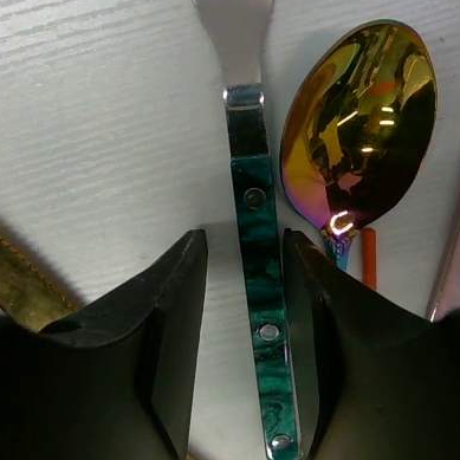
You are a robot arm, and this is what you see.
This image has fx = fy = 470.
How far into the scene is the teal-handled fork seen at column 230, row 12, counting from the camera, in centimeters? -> Maybe 13.2 centimeters.
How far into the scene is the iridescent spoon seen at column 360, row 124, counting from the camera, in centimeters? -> Maybe 11.5 centimeters.
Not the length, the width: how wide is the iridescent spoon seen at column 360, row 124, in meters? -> Best guess: 0.054 meters.
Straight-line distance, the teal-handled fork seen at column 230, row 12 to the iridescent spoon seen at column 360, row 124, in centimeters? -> It comes to 5.0 centimeters.
